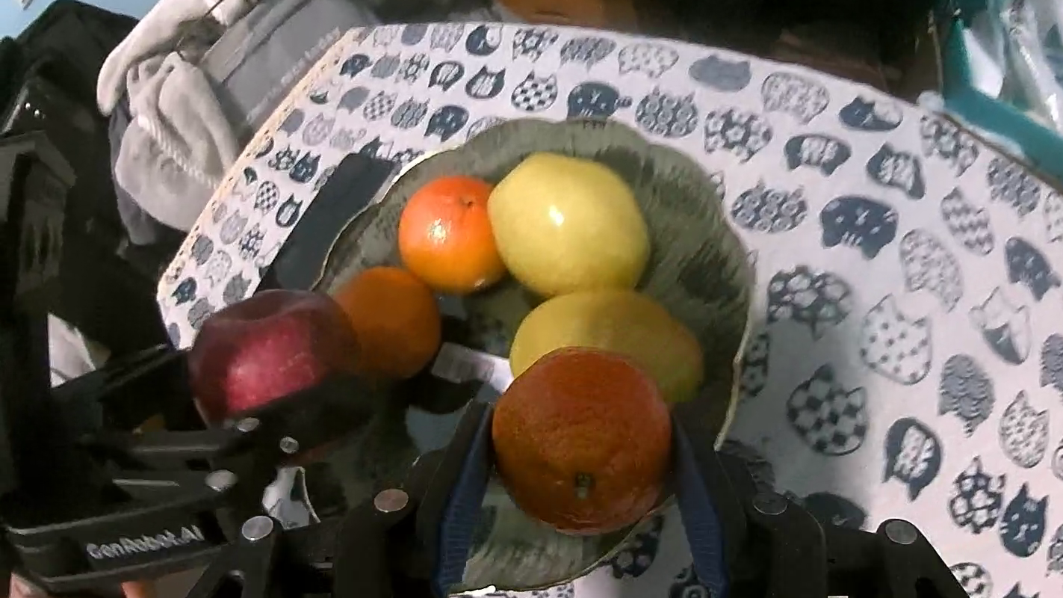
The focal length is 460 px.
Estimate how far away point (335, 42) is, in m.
0.45
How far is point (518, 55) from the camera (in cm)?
32.6
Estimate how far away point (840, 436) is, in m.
0.16
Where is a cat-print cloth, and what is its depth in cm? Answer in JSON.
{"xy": [956, 360], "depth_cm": 16.0}
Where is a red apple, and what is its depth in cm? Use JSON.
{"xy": [267, 347], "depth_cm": 11.8}
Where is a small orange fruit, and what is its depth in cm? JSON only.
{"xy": [446, 235], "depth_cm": 22.5}
